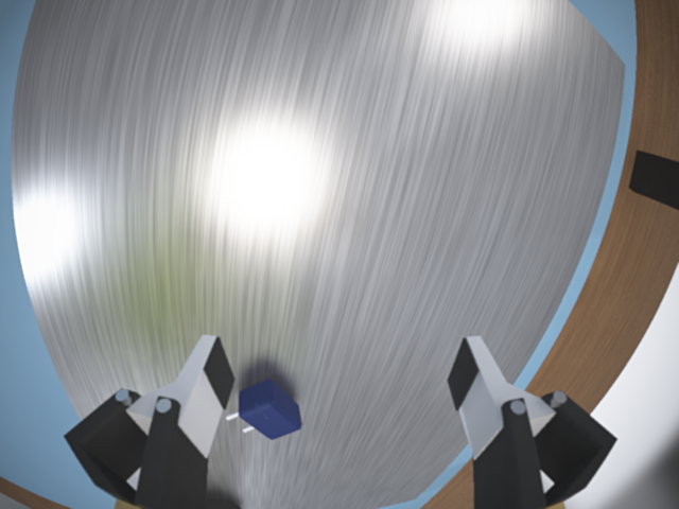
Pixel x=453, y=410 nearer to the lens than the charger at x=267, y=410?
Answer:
No
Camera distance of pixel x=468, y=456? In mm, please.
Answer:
342 millimetres
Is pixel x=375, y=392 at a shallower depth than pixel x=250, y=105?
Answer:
No
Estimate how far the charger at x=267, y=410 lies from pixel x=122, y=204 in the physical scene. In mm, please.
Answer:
143 millimetres
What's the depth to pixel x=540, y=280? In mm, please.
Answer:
210 millimetres
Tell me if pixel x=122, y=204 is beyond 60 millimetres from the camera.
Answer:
Yes
